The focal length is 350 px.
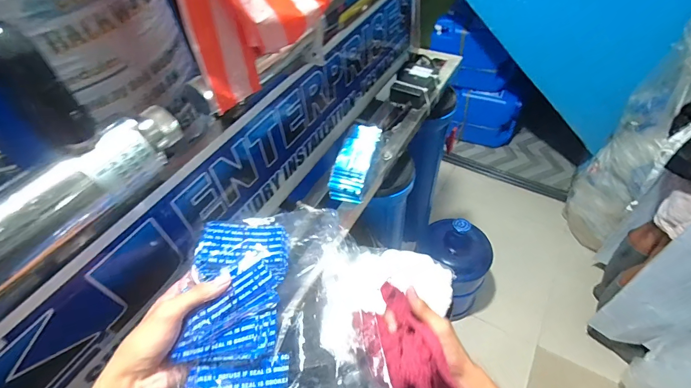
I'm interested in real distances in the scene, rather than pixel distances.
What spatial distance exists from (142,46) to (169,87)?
0.175 feet

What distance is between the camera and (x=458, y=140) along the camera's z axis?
2.057 metres

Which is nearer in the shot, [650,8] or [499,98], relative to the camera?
[650,8]

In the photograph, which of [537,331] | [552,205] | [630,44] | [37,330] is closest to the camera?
[37,330]

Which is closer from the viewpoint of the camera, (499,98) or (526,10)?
(526,10)

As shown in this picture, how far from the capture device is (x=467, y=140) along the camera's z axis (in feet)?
6.703

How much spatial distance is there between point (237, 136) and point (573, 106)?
145.5 centimetres

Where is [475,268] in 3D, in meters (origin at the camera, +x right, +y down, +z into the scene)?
(0.439, 0.251, 1.181)

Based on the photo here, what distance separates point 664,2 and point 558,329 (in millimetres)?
1192

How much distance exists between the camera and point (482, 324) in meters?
1.546

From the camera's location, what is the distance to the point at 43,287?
11.26 inches

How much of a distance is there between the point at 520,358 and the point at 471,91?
125.9cm

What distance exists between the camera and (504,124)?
1.873 m

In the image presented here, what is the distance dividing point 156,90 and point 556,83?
1.510 meters

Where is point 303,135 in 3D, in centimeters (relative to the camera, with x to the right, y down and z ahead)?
(-6.5, -9.0, 54.3)

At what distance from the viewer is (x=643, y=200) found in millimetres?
1097

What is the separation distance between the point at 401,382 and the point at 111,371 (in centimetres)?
27.1

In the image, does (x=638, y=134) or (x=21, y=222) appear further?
(x=638, y=134)

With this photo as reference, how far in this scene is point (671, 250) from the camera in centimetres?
88.4

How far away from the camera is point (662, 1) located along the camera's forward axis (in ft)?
3.379

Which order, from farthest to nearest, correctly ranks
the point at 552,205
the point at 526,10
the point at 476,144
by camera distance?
1. the point at 476,144
2. the point at 552,205
3. the point at 526,10

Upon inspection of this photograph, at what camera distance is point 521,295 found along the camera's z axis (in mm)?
1602

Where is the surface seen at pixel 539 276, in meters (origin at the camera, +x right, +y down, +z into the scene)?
(0.885, 0.377, 1.599)
